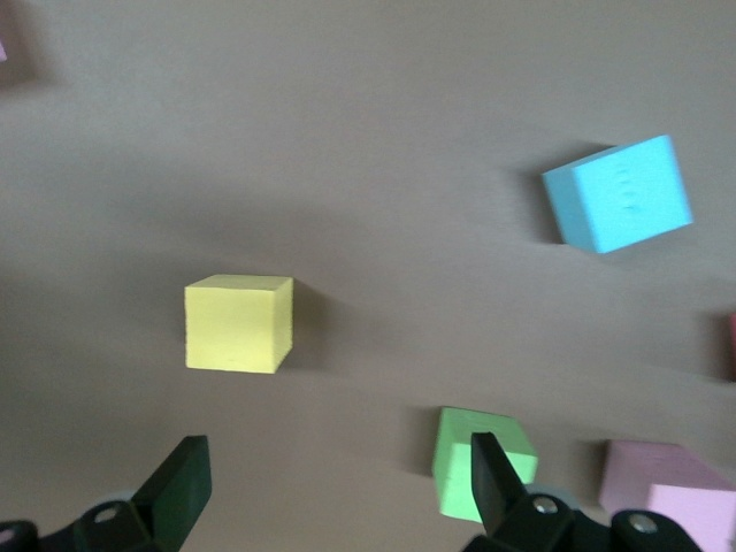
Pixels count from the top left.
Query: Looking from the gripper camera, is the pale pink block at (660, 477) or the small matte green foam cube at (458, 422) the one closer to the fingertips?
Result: The small matte green foam cube
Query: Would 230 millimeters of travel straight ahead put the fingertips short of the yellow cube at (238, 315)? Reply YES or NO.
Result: NO
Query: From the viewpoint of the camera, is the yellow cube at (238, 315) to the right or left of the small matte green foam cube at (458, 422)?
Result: Left
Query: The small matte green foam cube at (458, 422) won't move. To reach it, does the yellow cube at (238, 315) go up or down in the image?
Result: Down
